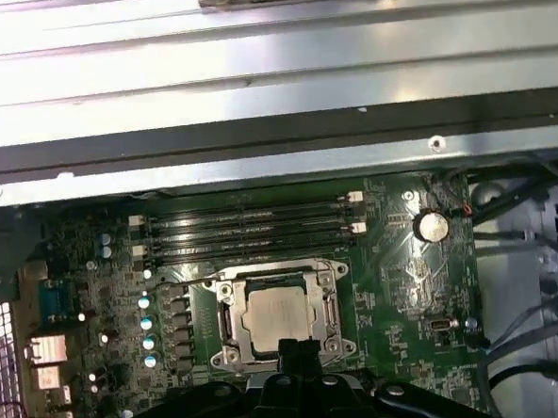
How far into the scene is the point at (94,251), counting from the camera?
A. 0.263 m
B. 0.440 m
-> A
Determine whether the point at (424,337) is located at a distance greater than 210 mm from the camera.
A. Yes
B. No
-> A
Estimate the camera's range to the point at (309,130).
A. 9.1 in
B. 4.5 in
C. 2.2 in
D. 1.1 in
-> B
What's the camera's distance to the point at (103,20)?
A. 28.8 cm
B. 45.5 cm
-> A
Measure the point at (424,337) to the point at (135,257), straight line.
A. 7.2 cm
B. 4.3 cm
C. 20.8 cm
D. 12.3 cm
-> C
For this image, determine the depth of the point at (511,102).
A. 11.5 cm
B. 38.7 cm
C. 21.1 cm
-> A
